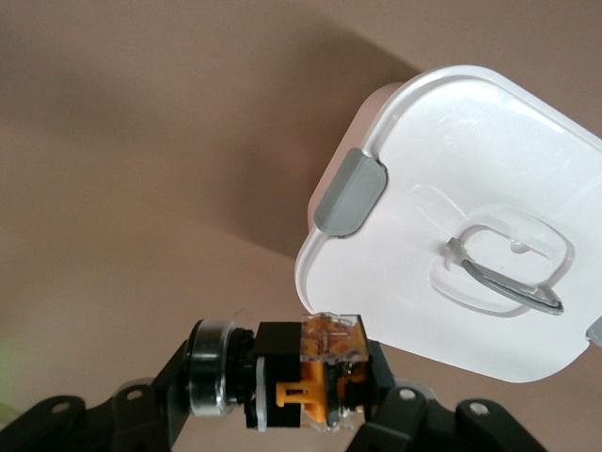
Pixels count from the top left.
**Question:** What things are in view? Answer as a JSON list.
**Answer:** ["lidded container", "orange and black switch-like part", "black gripper fingers", "brown surface"]

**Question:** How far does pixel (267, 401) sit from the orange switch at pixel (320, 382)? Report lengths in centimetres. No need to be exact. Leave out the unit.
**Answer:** 2

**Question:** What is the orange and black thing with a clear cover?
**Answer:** A small switch-like electrical part

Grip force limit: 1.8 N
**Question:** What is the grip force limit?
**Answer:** The grip force limit is 1.8 N.

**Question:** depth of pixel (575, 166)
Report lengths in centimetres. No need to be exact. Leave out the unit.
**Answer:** 27

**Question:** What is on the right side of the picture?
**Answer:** It is a container with a white lid, gray clips and a handle.

